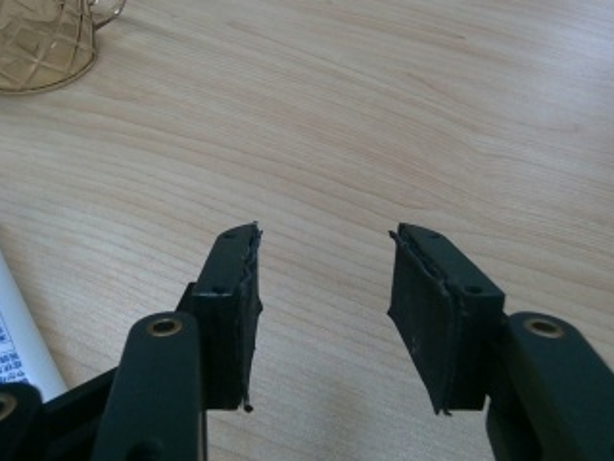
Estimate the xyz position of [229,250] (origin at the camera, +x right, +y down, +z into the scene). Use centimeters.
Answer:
(-1.7, 0.4, 8.9)

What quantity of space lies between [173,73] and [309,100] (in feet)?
0.253

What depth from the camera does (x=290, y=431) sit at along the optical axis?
130 mm

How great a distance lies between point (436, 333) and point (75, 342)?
4.74 inches

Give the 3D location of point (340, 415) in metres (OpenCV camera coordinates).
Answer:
(0.011, 0.060, 0.134)

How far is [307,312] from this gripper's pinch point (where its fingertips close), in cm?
4.7

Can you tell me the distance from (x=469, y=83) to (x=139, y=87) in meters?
0.185

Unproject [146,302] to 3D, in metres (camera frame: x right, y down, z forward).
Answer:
(-0.059, 0.026, 0.150)

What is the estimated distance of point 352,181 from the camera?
192mm

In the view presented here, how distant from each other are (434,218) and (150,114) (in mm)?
146

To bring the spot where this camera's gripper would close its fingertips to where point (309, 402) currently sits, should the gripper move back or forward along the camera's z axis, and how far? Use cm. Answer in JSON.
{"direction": "forward", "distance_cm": 2.3}

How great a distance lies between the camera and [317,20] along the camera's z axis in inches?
10.59

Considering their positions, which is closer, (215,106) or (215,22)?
(215,106)

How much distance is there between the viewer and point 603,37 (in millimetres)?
286

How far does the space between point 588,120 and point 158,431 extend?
0.872 ft

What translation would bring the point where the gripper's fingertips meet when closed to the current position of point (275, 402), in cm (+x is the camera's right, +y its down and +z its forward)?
(-1.5, 4.7, 2.2)

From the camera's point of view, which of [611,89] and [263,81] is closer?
[263,81]

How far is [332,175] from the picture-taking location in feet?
0.634

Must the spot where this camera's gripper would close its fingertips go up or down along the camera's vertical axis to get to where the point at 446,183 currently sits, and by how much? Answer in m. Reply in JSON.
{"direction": "up", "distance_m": 0.030}

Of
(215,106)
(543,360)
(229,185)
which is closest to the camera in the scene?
(543,360)

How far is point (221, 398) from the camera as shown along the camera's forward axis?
7.5 cm

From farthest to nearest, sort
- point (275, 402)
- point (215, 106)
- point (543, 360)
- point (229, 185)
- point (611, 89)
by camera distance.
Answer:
point (611, 89)
point (215, 106)
point (229, 185)
point (275, 402)
point (543, 360)

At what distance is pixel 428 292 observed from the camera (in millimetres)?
84

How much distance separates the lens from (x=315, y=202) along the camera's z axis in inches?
7.21

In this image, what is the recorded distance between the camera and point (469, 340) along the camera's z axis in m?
0.074

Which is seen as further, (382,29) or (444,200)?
(382,29)
